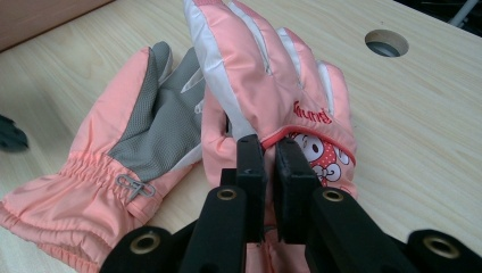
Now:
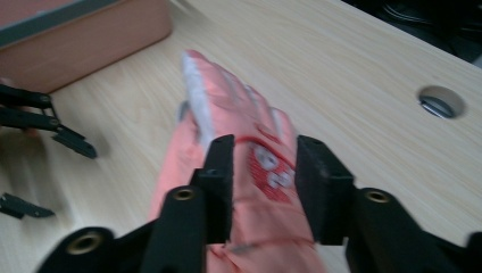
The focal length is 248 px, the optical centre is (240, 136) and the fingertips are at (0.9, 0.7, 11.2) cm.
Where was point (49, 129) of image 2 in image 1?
out of view
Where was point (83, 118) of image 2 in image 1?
[31, 78]
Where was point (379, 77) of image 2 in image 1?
[330, 26]
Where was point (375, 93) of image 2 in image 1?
[327, 40]
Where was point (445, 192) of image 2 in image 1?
[387, 119]
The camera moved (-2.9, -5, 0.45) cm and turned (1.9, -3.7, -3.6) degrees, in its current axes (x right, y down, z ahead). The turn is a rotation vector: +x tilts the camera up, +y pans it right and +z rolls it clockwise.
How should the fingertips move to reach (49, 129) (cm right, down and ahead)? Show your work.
Match in image 1: out of view, so can't triangulate
Depth ~ 22.9 cm
Right of the camera ~ -17.9 cm
Down from the camera ~ -0.7 cm
Offset = (right, down, depth) - fingertips = (-17.9, -0.7, 22.9) - (0.9, 0.7, 11.2) = (-18.8, -1.4, 11.7) cm
Would closing now pinch that exact spot? no
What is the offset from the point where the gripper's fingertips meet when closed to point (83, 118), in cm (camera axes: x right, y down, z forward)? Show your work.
Match in image 1: (31, 78)
Lens distortion: small
Corrected for the turn = (31, 78) rotated by (-1.9, 3.7, 3.6) degrees = (62, 77)
Parallax in y = 77 - 118 = -41 px
Pixels from centre = 77 - 136 = -59 px
Depth = (focal length * move down - pixels from centre * move ahead) / parallax = (248 * (-5) - (-59) * 0.45) / (-41) = (-1240 - (-26.55)) / (-41) = -1213.45 / (-41) = 29.6 cm
Right of the camera ~ -19.0 cm
Down from the camera ~ -2.1 cm
Offset = (right, down, depth) - fingertips = (-19.0, -2.1, 29.6) - (0.9, 0.7, 11.2) = (-19.9, -2.8, 18.4) cm
Would closing now pinch that exact spot? no
